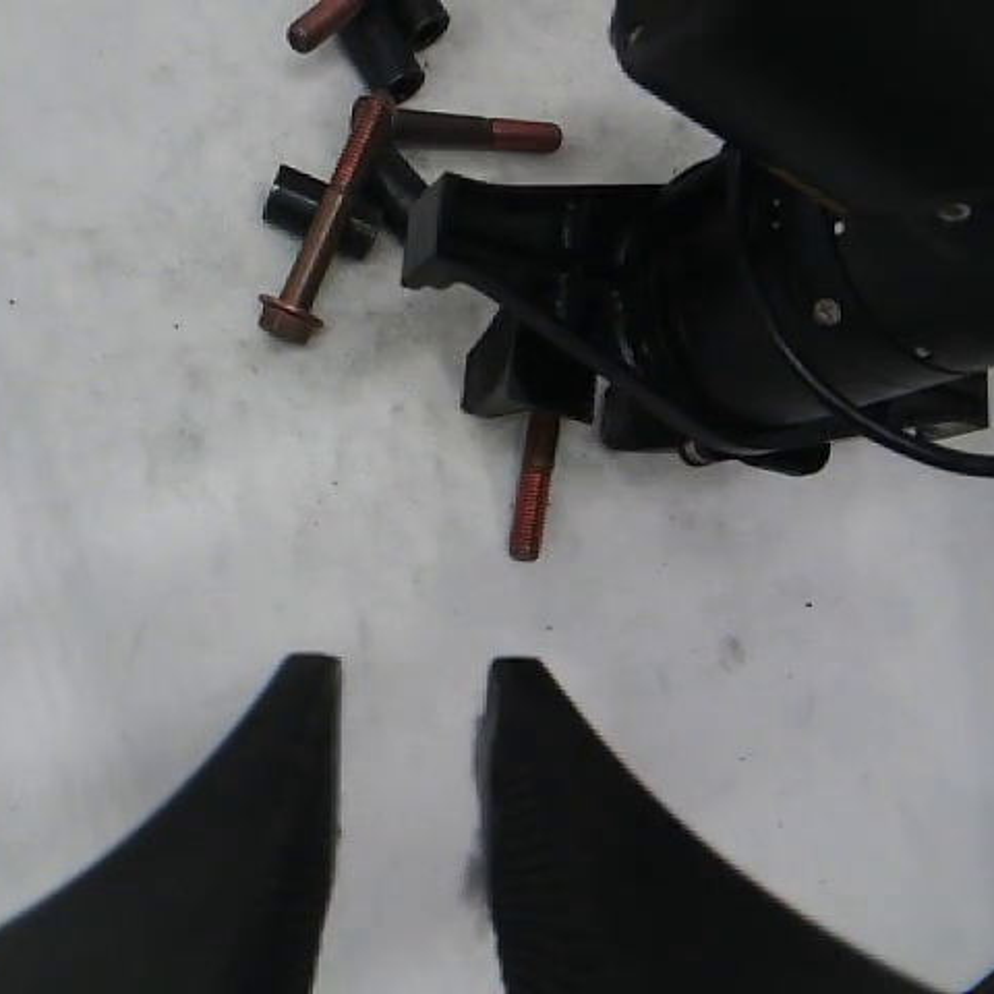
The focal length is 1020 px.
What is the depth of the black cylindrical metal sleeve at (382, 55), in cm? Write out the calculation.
Actual size ~ 1.8 cm
Endpoints: (359, 70), (406, 41)
Apparent size = sqrt((406 - 359)**2 + (70 - 41)**2) = 55 px
Distance from the camera = focal length * actual size / apparent size = 1020 * 1.8 / 55 = 33.4 cm
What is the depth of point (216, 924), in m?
0.065
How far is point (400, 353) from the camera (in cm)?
31.5
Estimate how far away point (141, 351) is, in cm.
28.9
